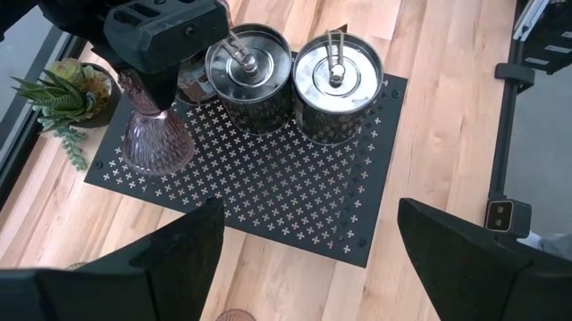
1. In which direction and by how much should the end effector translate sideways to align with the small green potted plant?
Left 30.5 cm
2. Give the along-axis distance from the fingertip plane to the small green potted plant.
Around 30.3 cm
